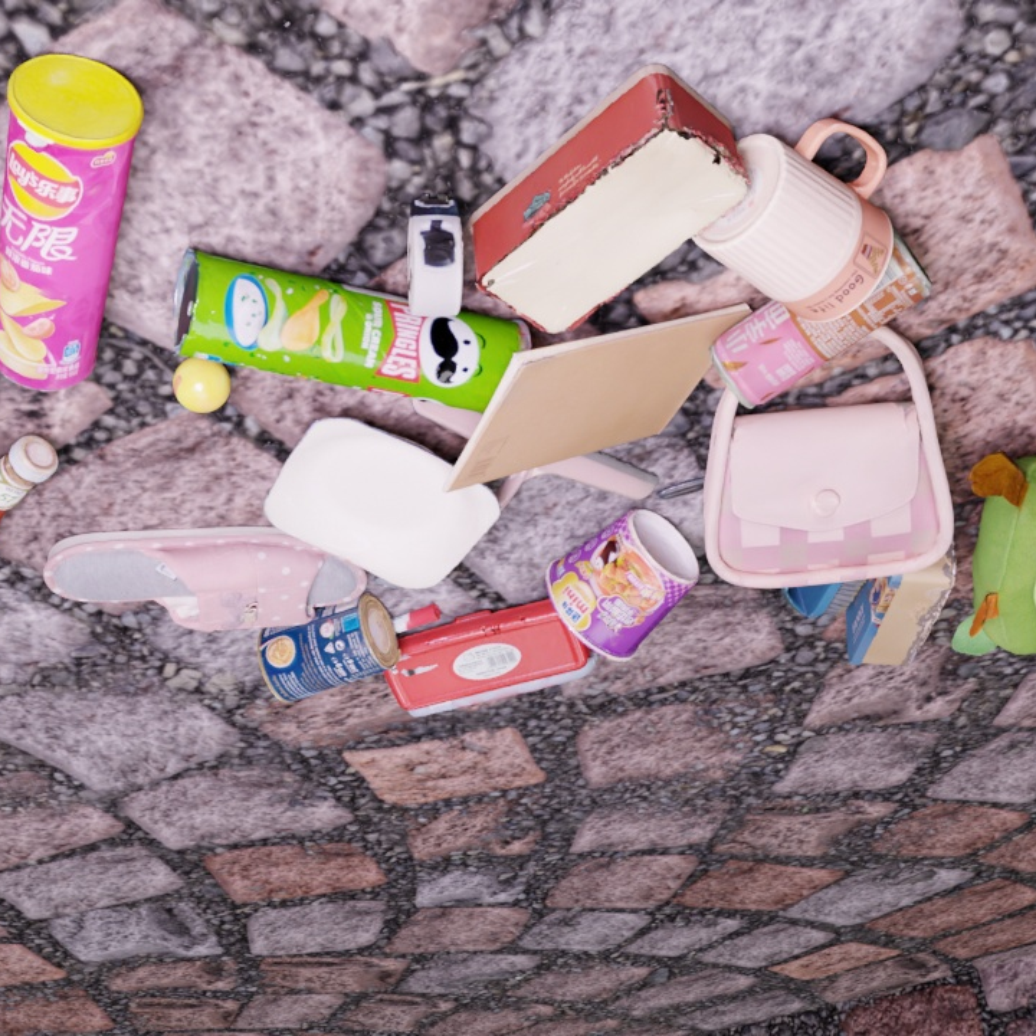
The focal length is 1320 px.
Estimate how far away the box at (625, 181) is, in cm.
81.8
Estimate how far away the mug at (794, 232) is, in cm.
83.2
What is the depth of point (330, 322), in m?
0.853
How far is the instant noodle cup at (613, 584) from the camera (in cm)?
114.9
